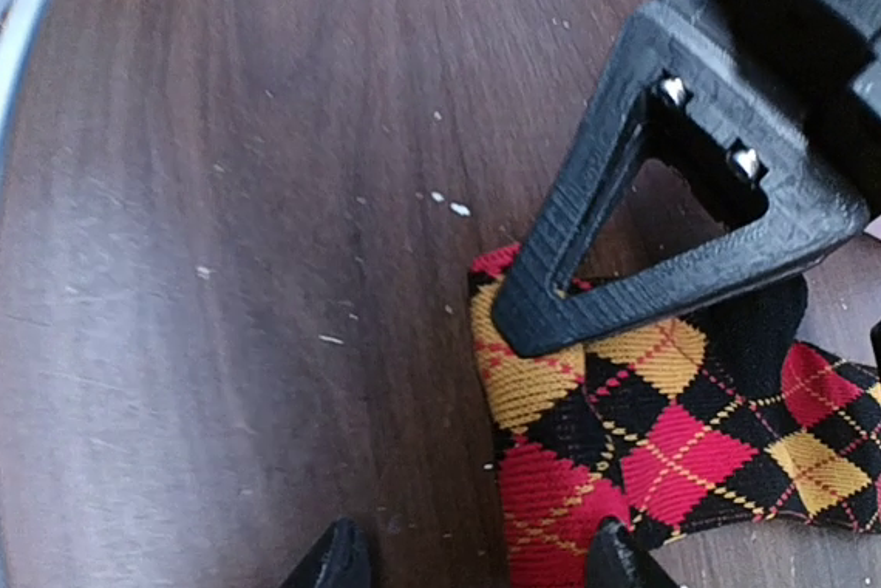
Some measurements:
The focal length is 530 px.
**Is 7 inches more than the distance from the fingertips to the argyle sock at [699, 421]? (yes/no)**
Yes.

